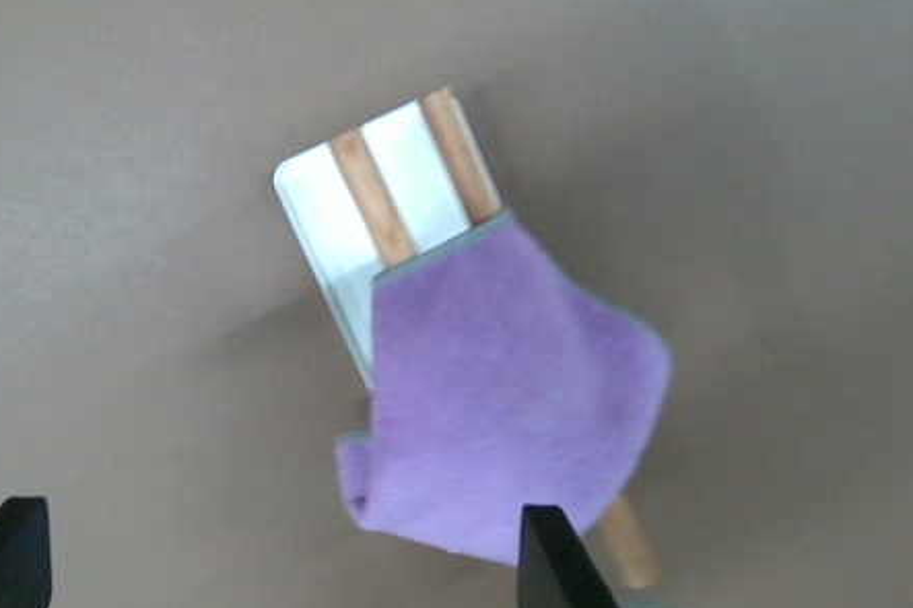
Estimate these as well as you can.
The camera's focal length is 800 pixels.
1. Where does the towel at pixel (508, 413) sit laterally compared with the fingertips? Tell me briefly.
About 7.6 centimetres right.
2. remaining gripper advance to the towel at pixel (508, 413)? Tell me briefly.
Around 14.6 centimetres to go.
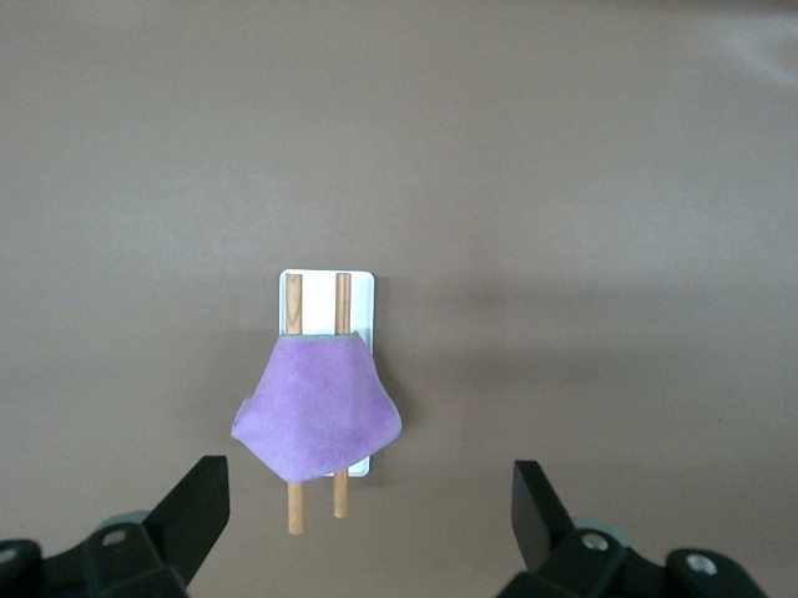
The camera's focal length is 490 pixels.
3. Where does the towel at pixel (317, 419) sit laterally compared with the fingertips? Tell me briefly.
About 6.7 centimetres left.
4. remaining gripper advance to the towel at pixel (317, 419)? Tell me briefly.
Around 26.6 centimetres to go.
